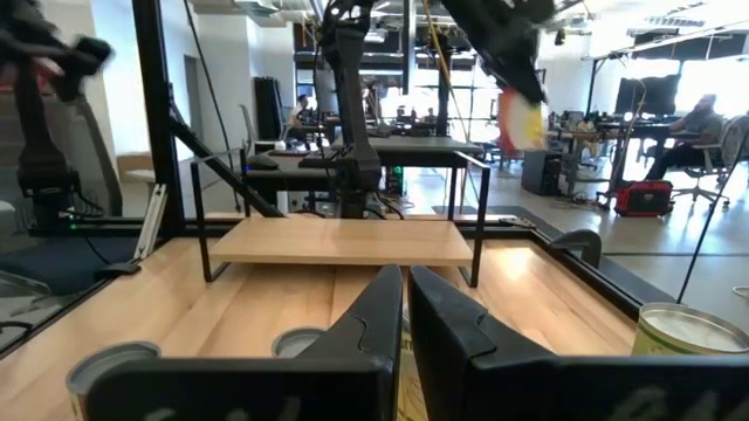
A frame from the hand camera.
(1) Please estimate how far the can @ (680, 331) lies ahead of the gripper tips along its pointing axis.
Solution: 5.6 in.
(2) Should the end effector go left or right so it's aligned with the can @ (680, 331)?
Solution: Right.
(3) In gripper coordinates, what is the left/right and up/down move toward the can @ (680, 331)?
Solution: 8.9 in right, then 5.1 in down.
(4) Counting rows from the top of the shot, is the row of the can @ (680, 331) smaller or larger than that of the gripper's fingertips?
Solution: Larger.
